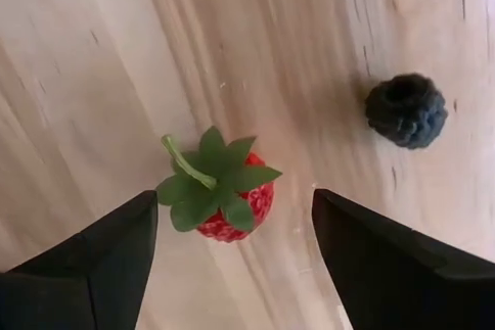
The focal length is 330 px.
Input: Scanning the image from left to right, would you reach the dark berry after or before the gripper?
Output: after
Input: After a horizontal flip of the picture, would the red strawberry at (226, 202) sit further to the right or left than the dark berry?
Output: right
